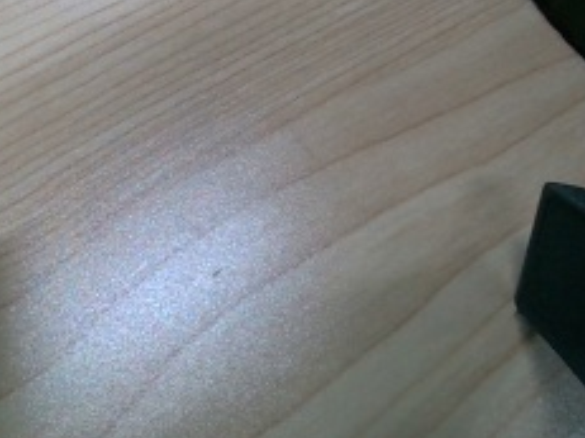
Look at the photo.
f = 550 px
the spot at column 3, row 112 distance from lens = 103 millimetres
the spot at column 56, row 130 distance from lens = 103 millimetres
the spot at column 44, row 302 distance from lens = 91 millimetres
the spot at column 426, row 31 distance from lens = 125 millimetres
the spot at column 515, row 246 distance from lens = 108 millimetres
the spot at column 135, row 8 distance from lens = 117 millimetres
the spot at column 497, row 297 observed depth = 104 millimetres
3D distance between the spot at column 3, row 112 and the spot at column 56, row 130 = 12 millimetres
